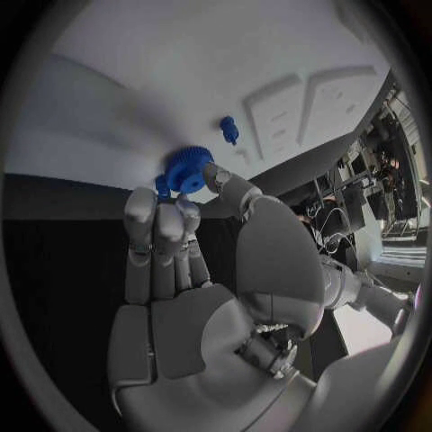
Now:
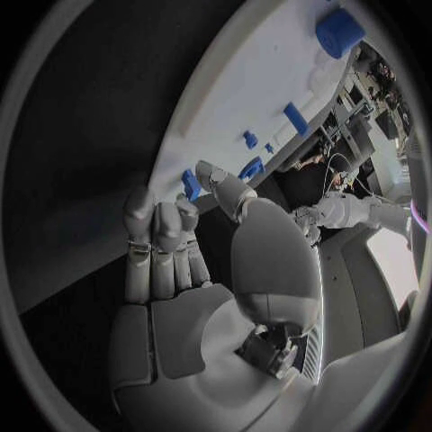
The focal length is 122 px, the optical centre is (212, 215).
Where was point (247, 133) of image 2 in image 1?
moved
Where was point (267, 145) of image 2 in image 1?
[226, 119]
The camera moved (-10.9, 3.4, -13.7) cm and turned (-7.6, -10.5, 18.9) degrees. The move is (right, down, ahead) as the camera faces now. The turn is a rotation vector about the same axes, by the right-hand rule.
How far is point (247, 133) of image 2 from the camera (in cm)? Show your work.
In image 1: it moved, so can't triangulate
Depth by eye ≈ 10.8 cm
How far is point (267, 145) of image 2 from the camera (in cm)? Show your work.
In image 1: (226, 119)
Lens distortion: too large to triangulate
Depth by eye ≈ 21.8 cm
